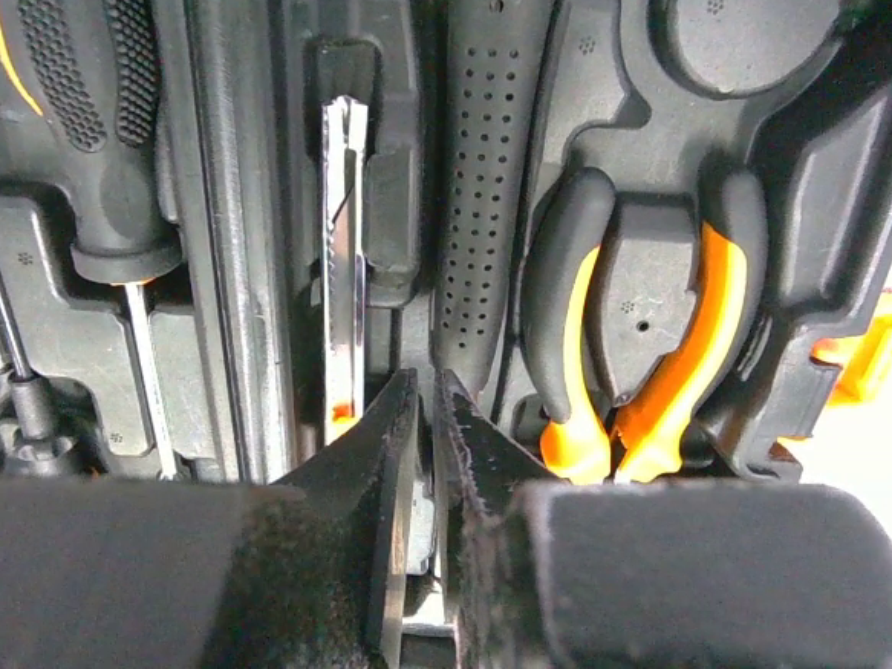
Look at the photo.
- Find: distance between gripper tips and the pliers at column 678, row 377. No need to be exact.
- Approximately 71 mm.
